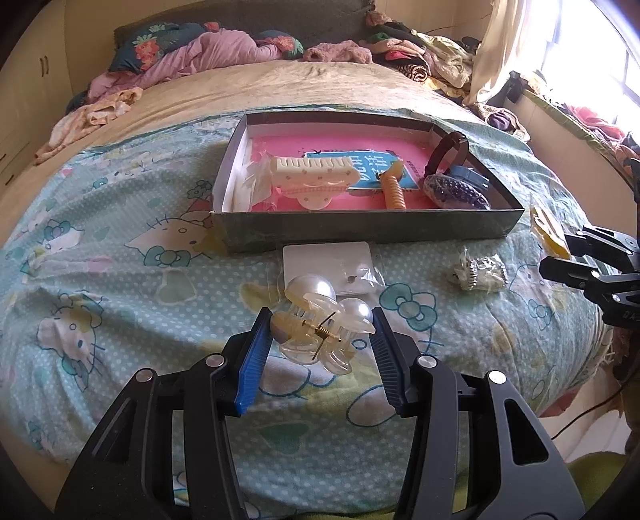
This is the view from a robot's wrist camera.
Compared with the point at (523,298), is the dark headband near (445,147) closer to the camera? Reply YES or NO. NO.
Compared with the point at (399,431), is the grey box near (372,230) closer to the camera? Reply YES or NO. NO.
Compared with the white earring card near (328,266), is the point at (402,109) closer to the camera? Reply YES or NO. NO.
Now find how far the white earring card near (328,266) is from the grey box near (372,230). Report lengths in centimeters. Approx. 4.4 centimeters.
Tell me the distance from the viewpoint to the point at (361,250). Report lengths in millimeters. Approx. 181 millimeters.
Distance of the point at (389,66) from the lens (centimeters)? Approx. 126.0 centimeters.
